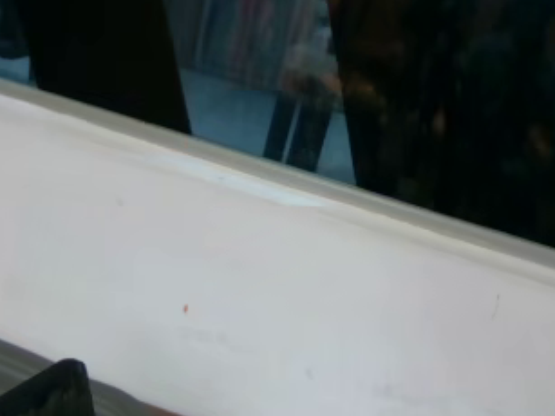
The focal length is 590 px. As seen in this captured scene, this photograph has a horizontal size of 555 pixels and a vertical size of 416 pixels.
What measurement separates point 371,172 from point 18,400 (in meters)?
0.625

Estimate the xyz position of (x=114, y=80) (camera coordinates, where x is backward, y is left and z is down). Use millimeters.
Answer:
(-710, 192, -152)

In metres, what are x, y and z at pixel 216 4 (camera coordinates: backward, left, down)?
(-0.652, 0.068, -0.227)

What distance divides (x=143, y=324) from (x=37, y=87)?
0.327 meters

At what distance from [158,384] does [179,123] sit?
36.2 cm

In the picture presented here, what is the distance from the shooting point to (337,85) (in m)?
0.656

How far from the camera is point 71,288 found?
0.789 m

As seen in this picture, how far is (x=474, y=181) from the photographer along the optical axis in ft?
2.174

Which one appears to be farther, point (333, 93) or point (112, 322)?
point (112, 322)

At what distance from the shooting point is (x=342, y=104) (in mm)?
663

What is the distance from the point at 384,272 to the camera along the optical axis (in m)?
0.683

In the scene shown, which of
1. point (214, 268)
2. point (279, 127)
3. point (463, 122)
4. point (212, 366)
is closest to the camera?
point (463, 122)

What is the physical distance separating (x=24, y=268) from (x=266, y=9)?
17.98 inches

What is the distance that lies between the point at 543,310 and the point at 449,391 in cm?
15.7

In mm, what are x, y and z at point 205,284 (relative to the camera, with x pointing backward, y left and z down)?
(-745, 88, 95)

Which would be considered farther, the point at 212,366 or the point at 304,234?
the point at 212,366

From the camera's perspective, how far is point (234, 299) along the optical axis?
74.4 centimetres

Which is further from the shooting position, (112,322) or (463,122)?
(112,322)

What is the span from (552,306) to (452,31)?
32.8 cm

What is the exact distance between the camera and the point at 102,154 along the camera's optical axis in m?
0.709

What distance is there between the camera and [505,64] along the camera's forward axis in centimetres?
60.9

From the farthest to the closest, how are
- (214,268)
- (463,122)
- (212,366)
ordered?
(212,366) → (214,268) → (463,122)

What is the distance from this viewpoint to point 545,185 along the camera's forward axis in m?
0.646
